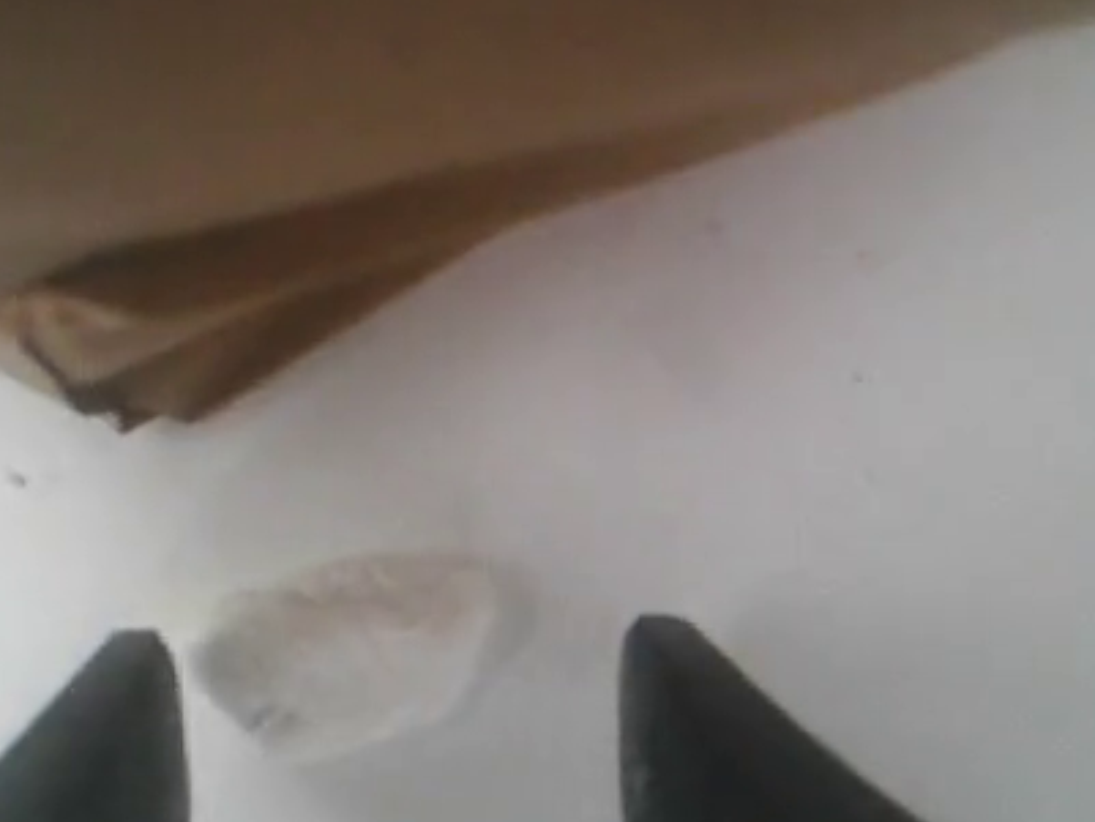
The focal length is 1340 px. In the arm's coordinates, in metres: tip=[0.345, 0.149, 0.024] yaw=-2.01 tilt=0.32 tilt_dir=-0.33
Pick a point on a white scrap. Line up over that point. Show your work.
White scrap: at (339, 654)
Where the gripper would land: (371, 675)
Offset right in the image ≈ -0.003 m
Offset up in the image ≈ 0.002 m
Image right, in the arm's axes = (cos(yaw), sin(yaw)) = (cos(-2.01), sin(-2.01)) = (-0.425, -0.905)
Image up, in the arm's axes = (-sin(yaw), cos(yaw)) = (0.905, -0.425)
Move = offset right × image right + offset up × image up = -0.003 × (-0.425, -0.905) + 0.002 × (0.905, -0.425) = (0.003, 0.002) m
Goal = tip + move = (0.345, 0.149) + (0.003, 0.002) = (0.348, 0.151) m
Distance to move = √(0.003² + 0.002²) = 0.004 m
Already lined up (within 0.02 m)? 0.004 < 0.02, so yes
